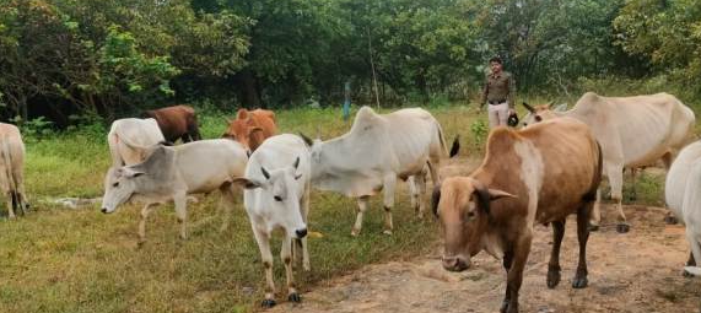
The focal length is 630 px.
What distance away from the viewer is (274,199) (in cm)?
548

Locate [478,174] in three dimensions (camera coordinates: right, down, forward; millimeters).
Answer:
(916, 132, 4467)

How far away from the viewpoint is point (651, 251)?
617 centimetres

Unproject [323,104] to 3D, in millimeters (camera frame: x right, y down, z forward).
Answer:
(-1135, -2187, 26584)

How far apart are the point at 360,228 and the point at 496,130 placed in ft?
10.4

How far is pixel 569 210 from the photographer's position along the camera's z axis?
4945mm

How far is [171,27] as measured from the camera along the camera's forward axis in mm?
17102

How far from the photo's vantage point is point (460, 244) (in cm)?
402

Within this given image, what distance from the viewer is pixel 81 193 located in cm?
1027

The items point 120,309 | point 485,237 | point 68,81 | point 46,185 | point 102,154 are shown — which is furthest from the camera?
point 68,81

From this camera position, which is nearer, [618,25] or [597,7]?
[618,25]

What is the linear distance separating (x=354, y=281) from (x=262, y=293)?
0.87 meters

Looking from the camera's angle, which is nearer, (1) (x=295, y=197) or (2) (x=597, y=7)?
(1) (x=295, y=197)

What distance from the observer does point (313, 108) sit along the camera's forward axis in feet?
74.0

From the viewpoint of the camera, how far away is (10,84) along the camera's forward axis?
49.6ft

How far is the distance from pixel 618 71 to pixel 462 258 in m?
21.2

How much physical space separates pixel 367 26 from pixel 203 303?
814 inches

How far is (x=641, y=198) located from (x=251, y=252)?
5.21 metres

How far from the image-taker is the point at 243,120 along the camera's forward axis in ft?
33.6

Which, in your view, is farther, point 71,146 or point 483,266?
point 71,146

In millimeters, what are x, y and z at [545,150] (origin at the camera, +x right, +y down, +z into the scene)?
(1499, -47, 4766)

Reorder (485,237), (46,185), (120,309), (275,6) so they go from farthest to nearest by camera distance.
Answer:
(275,6), (46,185), (120,309), (485,237)

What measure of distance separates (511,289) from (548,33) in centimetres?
2019
